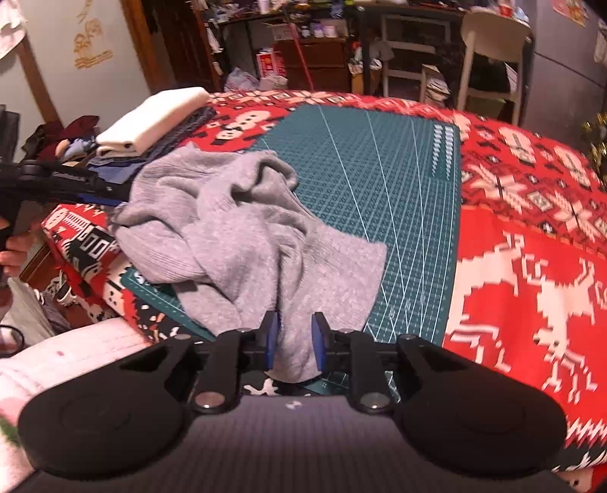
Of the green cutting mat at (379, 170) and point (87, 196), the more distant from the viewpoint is the green cutting mat at (379, 170).
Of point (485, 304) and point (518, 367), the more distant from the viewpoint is point (485, 304).
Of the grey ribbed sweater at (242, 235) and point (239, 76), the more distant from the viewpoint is point (239, 76).
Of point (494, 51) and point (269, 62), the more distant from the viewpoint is point (269, 62).
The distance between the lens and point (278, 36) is 1541 mm.
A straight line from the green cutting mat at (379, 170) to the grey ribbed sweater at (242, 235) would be 195 mm long.
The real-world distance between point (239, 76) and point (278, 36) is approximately 513 mm.
